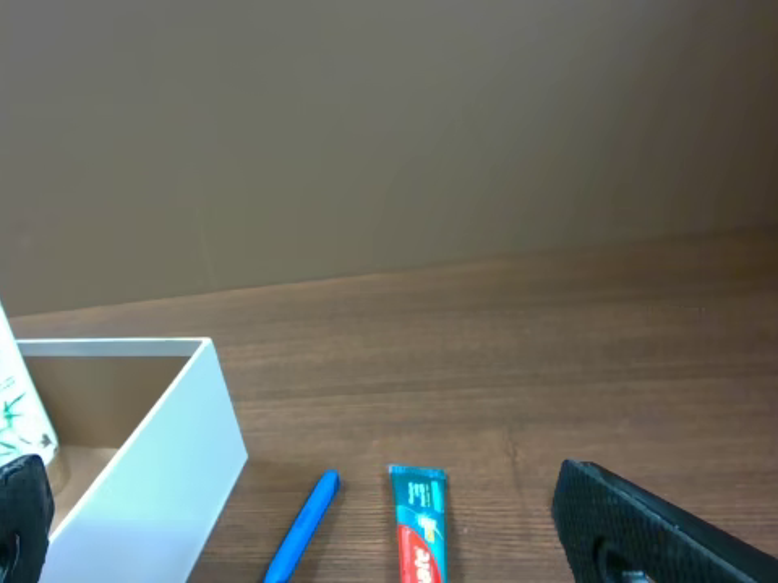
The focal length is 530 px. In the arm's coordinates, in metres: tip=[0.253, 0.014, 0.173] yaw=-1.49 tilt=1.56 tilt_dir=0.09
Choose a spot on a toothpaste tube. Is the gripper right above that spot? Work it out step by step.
Toothpaste tube: at (420, 483)
Where the gripper would land: below the image
Error right in the image ≈ 0.033 m
Error up in the image ≈ 0.167 m
Image right, in the arm's axes = (cos(yaw), sin(yaw)) = (cos(-1.49), sin(-1.49)) = (0.081, -0.997)
Image up, in the arm's axes = (-sin(yaw), cos(yaw)) = (0.997, 0.081)
Move = error right × image right + error up × image up = 0.033 × (0.081, -0.997) + 0.167 × (0.997, 0.081) = (0.169, -0.019) m
Target = tip + move = (0.253, 0.014) + (0.169, -0.019) = (0.422, -0.005) m
Length of the move = √(0.169² + (-0.019)²) = 0.170 m
Lined up (within 0.02 m)? 0.170 ≥ 0.02, so no
